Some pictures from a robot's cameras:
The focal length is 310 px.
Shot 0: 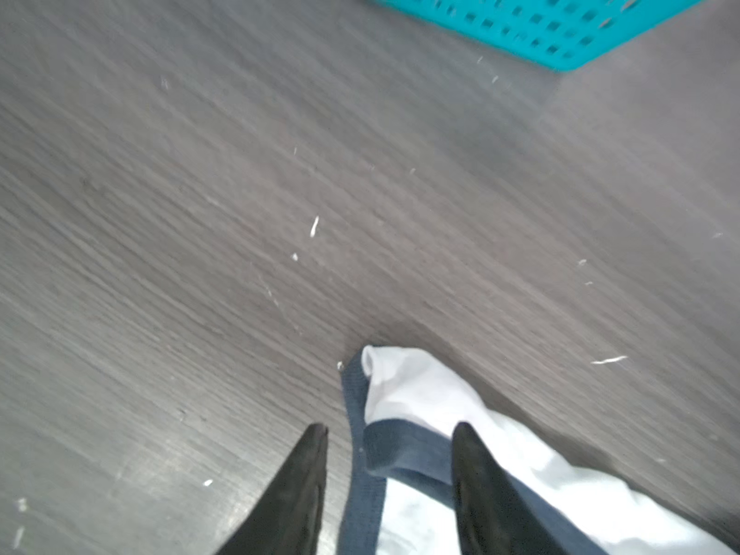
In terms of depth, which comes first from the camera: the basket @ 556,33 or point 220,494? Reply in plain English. Looking at the basket @ 556,33 and point 220,494, what sits nearer the lens is point 220,494.
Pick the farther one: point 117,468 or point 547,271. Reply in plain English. Of point 117,468 and point 547,271, the one with the larger depth is point 547,271.
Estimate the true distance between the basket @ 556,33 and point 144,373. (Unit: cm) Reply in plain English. The Euclidean distance from the basket @ 556,33 to point 144,373 measures 27.1 cm.
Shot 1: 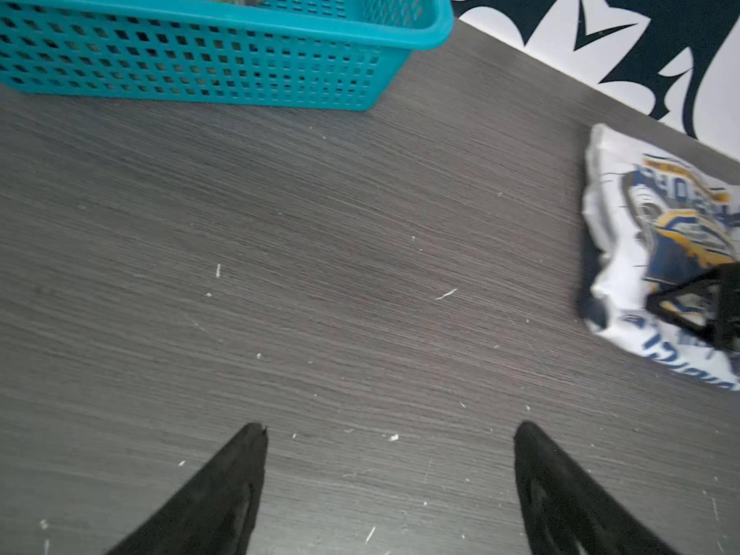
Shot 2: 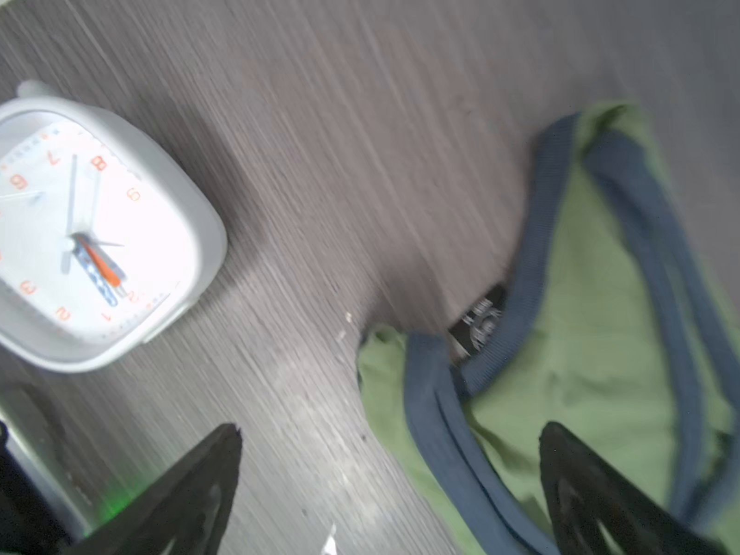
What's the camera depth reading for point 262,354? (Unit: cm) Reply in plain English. From the viewpoint of this photo, point 262,354 is 17.8 cm away.
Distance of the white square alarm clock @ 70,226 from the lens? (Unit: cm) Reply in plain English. In camera coordinates, the white square alarm clock @ 70,226 has a depth of 13.3 cm.
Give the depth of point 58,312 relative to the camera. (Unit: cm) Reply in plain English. From where the picture was taken, point 58,312 is about 14.1 cm away.
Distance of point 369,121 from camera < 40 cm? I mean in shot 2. yes
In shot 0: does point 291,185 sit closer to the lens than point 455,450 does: no
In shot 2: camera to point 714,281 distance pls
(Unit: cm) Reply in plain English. As far as I can tell, point 714,281 is 18.2 cm from the camera.
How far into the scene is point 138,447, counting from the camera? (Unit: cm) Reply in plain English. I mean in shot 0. The camera is separated from point 138,447 by 13.9 cm.
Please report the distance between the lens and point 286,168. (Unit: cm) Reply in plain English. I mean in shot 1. The z-distance from the camera to point 286,168 is 27.3 cm.
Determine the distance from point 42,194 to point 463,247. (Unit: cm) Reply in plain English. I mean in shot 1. The real-world distance between point 42,194 and point 463,247 is approximately 32.9 cm.
